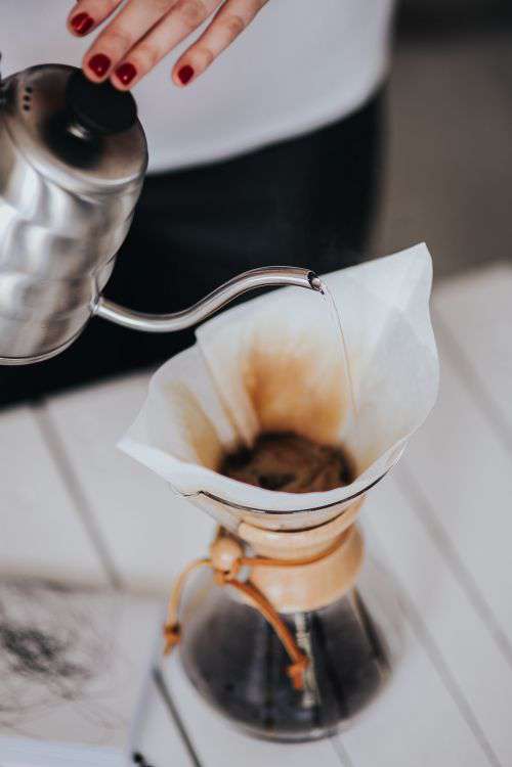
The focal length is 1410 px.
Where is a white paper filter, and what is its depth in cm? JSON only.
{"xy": [298, 382], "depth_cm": 74.8}
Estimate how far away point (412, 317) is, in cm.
69.6
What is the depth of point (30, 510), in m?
0.829
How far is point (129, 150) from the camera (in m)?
0.600
